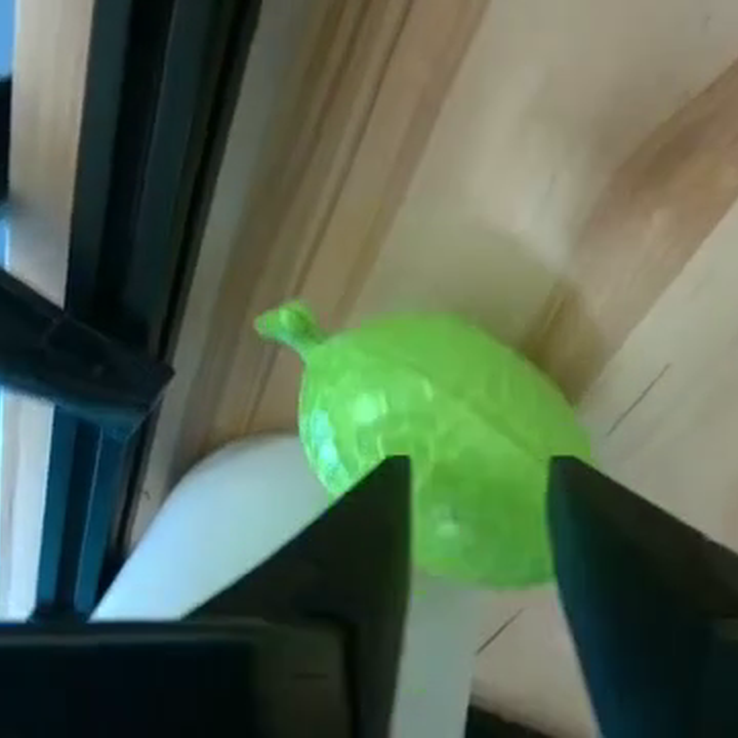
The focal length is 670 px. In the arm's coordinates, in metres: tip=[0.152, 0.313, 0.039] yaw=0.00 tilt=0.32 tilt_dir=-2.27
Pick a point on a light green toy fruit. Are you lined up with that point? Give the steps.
Light green toy fruit: at (419, 390)
Where the gripper would land: (502, 441)
Error right in the image ≈ -0.016 m
Error up in the image ≈ 0.007 m
Image right, in the arm's axes = (cos(yaw), sin(yaw)) = (cos(0.00), sin(0.00)) = (1.000, 0.000)
Image up, in the arm's axes = (-sin(yaw), cos(yaw)) = (0.000, 1.000)
Move = error right * image right + error up * image up = -0.016 * (1.000, 0.000) + 0.007 * (0.000, 1.000) = (-0.016, 0.007) m
New position = tip + move = (0.152, 0.313) + (-0.016, 0.007) = (0.136, 0.320) m
Length of the move = sqrt((-0.016)^2 + 0.007^2) = 0.017 m
Lined up (within 0.02 m)? 0.017 < 0.02, so yes
